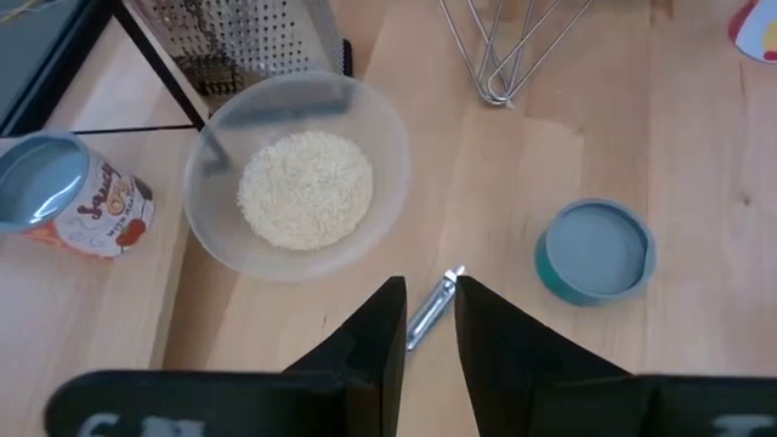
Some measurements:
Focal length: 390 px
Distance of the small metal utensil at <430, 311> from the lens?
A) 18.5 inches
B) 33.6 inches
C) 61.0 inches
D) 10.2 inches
D
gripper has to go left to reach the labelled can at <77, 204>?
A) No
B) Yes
B
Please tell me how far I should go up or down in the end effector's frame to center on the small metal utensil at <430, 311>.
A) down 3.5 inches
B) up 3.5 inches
A
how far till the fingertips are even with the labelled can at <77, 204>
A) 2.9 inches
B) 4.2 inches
B
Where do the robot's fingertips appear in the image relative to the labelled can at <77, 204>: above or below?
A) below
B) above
A
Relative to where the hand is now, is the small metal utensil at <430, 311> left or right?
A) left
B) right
B
